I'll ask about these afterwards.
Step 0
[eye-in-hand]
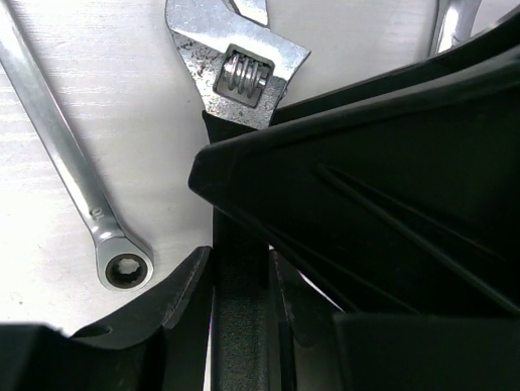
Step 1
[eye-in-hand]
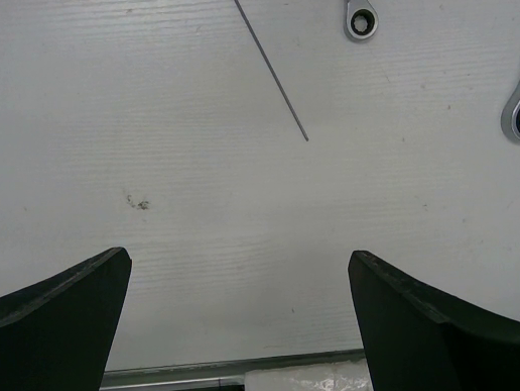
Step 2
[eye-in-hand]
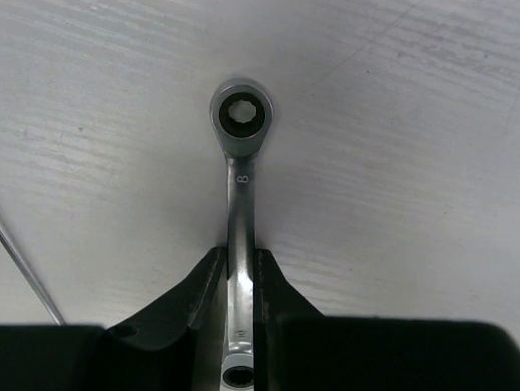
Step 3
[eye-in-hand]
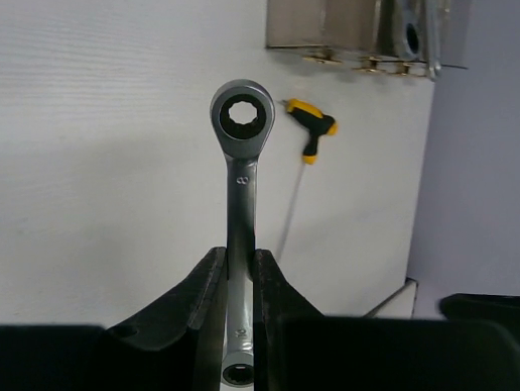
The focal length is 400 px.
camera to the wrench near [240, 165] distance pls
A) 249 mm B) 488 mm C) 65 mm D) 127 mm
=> D
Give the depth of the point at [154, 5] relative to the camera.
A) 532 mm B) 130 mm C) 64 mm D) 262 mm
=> D
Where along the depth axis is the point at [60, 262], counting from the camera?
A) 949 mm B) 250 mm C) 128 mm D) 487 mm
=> B
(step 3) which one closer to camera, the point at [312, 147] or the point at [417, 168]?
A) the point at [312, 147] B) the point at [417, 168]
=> A
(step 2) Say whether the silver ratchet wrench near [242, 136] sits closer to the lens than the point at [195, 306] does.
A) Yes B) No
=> B
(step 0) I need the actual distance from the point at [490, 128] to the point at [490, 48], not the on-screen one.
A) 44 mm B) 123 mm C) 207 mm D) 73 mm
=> A
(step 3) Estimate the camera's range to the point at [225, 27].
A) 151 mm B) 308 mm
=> B
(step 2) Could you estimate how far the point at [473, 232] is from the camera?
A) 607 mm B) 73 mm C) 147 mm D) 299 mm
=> C
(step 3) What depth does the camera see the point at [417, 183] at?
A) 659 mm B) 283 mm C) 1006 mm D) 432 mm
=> A
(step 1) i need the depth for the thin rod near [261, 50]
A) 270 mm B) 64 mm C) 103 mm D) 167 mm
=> A
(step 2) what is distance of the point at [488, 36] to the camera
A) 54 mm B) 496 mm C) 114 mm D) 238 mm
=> C
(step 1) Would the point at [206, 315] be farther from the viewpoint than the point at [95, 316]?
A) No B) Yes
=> B
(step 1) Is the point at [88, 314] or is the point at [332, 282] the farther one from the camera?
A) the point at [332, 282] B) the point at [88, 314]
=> A
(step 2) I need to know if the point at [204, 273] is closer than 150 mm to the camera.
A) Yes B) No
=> A
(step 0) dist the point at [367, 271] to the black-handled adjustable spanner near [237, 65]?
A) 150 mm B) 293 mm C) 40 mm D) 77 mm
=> D
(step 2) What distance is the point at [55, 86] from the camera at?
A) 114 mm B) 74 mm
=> A
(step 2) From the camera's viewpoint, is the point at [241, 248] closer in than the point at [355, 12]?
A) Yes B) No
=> B
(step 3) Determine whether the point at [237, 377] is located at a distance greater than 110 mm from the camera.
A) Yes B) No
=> A
